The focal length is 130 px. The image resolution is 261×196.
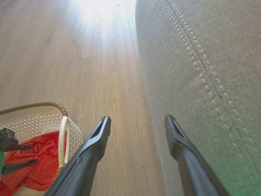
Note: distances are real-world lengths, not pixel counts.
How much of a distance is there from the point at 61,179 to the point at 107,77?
541 mm

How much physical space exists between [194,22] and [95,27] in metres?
0.810

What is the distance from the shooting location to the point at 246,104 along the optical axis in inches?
3.41

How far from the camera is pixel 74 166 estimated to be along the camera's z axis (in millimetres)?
69

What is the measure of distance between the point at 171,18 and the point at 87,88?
464 millimetres

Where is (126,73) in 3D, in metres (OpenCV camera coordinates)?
(-0.014, -0.102, 0.581)

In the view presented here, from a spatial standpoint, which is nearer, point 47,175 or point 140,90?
point 47,175

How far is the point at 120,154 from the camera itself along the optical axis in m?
0.409

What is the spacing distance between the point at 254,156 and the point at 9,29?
139.3cm

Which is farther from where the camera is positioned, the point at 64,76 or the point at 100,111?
the point at 64,76

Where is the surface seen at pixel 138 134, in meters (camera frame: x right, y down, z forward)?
(0.026, 0.118, 0.434)

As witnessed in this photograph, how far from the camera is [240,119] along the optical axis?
86 mm

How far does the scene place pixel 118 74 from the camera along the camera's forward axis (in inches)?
23.03

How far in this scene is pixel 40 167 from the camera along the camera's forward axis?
1.263 ft

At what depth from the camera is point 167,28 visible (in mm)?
168

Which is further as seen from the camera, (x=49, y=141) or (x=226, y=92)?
(x=49, y=141)

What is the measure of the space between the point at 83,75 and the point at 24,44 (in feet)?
1.734

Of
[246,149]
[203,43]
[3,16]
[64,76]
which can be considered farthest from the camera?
[3,16]

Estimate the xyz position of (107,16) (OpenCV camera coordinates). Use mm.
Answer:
(-152, -535, 881)

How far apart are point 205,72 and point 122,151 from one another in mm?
364

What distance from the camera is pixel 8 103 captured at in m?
0.584

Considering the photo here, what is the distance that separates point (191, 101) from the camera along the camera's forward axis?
0.384ft

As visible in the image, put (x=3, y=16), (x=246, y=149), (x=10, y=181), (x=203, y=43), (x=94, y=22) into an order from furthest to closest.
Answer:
(x=3, y=16) → (x=94, y=22) → (x=10, y=181) → (x=203, y=43) → (x=246, y=149)
